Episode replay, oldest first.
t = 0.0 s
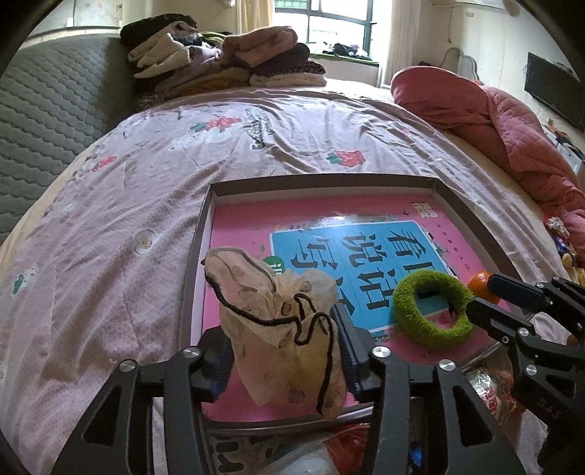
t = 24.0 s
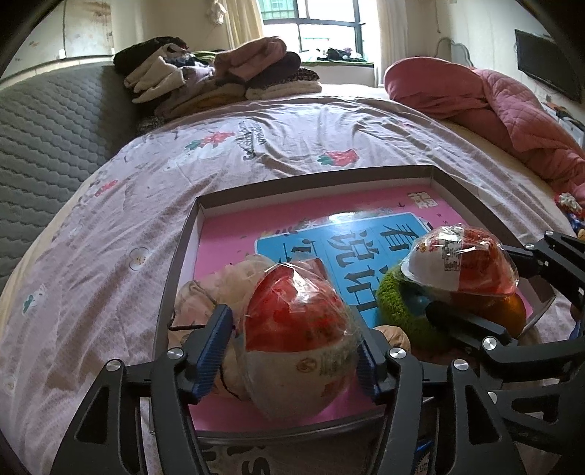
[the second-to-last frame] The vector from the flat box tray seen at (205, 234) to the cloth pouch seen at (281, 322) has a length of 129 mm.
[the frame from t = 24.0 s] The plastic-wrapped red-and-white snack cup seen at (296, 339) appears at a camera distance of 81 mm.
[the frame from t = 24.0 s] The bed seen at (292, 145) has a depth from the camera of 367 mm.
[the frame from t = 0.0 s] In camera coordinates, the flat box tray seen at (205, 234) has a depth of 195 mm.
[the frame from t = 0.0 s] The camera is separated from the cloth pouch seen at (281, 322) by 100 mm.
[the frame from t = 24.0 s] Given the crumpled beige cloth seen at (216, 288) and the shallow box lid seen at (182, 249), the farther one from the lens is the shallow box lid.
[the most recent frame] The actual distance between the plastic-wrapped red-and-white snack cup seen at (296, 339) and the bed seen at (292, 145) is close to 360 mm.
